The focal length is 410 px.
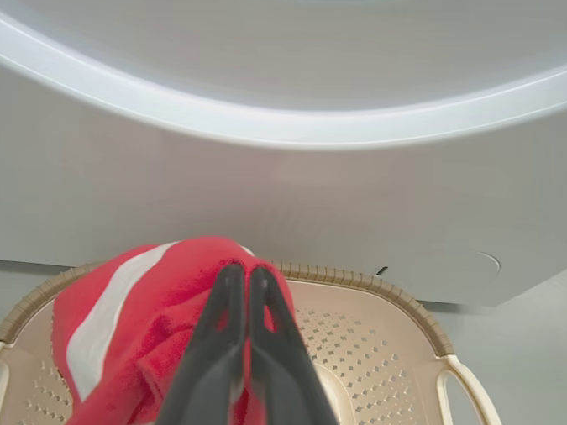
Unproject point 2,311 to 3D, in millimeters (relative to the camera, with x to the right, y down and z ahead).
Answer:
(-242, 86, 334)

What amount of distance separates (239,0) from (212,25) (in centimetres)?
1.7

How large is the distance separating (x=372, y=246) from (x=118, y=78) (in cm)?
21.7

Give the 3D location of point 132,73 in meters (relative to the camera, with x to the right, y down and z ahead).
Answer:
(-0.073, -0.067, 0.193)

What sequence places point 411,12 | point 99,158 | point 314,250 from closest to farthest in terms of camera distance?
point 411,12, point 99,158, point 314,250

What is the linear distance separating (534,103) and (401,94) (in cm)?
6.1

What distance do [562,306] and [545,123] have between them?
1.118ft

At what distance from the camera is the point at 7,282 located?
34.7 cm

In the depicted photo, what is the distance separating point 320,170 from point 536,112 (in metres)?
0.108

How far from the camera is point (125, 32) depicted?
0.582 ft

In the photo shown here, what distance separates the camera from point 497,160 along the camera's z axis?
0.230m

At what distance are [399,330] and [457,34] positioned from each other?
183 mm

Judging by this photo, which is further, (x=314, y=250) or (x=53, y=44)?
(x=314, y=250)

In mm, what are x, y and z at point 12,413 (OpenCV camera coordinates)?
(-155, 116, 220)

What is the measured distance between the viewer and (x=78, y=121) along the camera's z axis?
0.199 meters

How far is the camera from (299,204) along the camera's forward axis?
269 mm

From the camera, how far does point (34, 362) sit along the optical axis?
0.238m

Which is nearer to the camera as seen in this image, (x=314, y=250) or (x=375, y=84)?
(x=375, y=84)

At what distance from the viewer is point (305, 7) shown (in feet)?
0.562

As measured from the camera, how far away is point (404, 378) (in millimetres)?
282

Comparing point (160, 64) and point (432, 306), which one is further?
point (432, 306)

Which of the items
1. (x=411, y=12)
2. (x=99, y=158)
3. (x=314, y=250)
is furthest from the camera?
(x=314, y=250)

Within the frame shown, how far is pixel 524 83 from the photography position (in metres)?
0.199
